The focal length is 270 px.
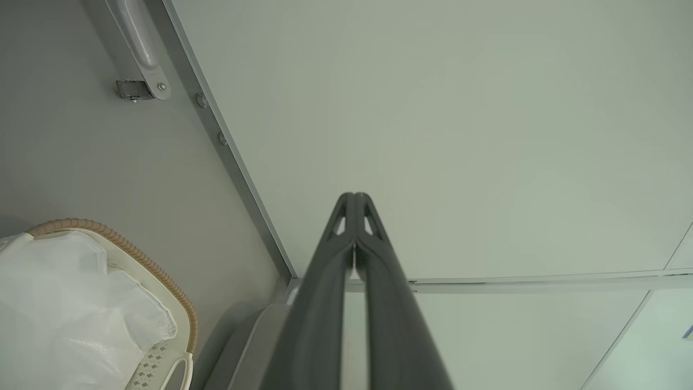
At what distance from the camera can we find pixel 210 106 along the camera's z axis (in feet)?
2.04

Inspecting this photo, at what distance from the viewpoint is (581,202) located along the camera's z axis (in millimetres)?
601

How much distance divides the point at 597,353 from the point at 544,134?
3.275ft

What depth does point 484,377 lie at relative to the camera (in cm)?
114.0

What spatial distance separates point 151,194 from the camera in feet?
1.72

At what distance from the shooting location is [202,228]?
0.65 meters

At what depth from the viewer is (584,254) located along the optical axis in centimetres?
69.4

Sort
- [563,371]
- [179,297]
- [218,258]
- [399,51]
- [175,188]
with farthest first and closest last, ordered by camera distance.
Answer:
[563,371]
[218,258]
[175,188]
[399,51]
[179,297]

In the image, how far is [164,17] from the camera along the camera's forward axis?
55.1cm

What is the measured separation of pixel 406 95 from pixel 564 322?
949 millimetres

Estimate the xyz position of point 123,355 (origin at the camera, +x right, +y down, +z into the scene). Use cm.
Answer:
(-34.4, 26.1, 38.2)

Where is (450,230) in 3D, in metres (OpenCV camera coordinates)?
(0.281, 0.123, 0.724)

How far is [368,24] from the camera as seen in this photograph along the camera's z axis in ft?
1.59

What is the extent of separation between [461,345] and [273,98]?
3.676ft

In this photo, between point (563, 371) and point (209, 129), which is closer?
point (209, 129)

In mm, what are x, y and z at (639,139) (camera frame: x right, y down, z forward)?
(585, -92, 501)

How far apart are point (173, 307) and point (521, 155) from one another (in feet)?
2.37

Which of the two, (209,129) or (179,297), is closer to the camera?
(179,297)

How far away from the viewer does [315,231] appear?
797 millimetres

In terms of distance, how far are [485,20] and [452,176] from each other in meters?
0.32

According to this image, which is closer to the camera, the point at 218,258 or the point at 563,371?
the point at 218,258

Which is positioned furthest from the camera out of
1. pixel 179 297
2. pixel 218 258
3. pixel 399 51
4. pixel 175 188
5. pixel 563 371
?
pixel 563 371

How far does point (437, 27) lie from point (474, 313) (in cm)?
89.6
